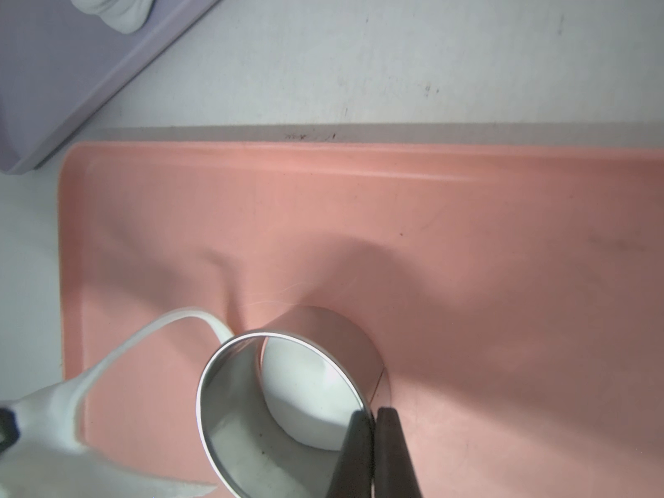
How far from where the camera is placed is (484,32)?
3.88 inches

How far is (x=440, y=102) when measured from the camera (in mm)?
106

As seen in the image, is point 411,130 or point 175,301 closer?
point 411,130

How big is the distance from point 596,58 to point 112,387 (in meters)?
0.326

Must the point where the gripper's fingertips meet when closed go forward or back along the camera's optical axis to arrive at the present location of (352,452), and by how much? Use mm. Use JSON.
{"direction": "back", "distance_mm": 24}

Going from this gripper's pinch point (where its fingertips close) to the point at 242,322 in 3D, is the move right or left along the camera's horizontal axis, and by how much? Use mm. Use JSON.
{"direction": "left", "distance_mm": 55}

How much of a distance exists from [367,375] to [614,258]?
9.1 cm

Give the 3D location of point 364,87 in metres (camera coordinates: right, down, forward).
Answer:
(0.015, -0.064, 0.119)

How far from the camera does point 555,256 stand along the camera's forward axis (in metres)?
0.093

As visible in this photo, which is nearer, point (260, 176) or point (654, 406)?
point (654, 406)

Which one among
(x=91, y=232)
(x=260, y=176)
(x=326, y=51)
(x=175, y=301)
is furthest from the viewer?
(x=91, y=232)

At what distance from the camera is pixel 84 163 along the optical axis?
21.7 cm

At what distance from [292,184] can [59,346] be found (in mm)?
269

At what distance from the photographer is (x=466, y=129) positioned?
102 millimetres

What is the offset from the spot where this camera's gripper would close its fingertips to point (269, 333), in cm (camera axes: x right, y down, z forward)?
(-3.0, -2.4, 1.0)

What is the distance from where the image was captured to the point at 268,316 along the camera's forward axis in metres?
0.148

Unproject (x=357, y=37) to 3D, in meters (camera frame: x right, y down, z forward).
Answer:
(0.012, -0.084, 0.120)

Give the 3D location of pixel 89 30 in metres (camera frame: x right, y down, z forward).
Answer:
(-0.168, -0.141, 0.210)

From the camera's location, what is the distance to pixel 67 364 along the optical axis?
0.236 metres

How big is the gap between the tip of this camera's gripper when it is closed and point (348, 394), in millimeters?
25

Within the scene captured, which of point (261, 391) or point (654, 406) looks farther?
point (261, 391)

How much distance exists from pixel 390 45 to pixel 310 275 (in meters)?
0.098

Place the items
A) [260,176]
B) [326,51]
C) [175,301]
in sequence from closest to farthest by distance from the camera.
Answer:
1. [326,51]
2. [260,176]
3. [175,301]

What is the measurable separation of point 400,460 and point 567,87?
0.387 feet

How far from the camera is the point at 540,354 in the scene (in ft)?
0.313

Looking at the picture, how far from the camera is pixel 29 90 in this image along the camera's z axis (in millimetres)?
255
